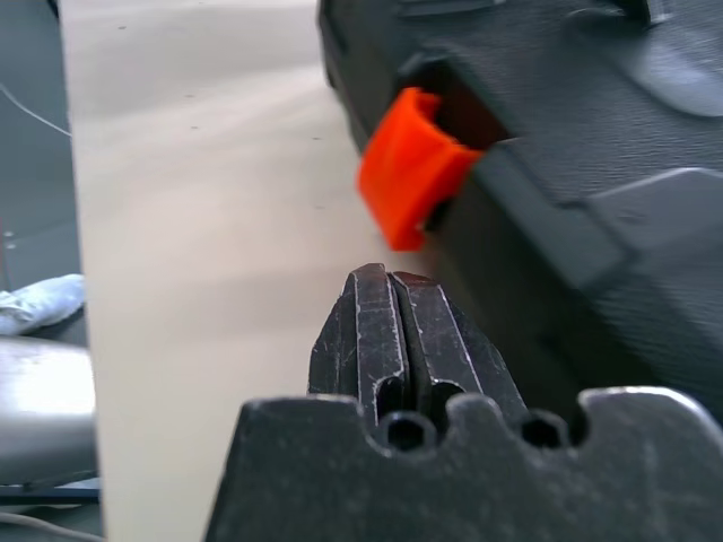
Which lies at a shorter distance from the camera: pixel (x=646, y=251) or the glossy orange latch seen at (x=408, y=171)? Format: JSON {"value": "pixel (x=646, y=251)"}
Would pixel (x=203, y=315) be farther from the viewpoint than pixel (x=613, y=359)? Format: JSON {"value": true}
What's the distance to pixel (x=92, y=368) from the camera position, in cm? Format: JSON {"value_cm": 13.1}
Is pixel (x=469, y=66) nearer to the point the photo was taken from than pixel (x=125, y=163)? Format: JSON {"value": true}
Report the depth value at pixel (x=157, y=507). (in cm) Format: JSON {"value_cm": 11.0}
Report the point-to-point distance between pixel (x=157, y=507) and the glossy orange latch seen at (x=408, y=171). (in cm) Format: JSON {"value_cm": 10.5}
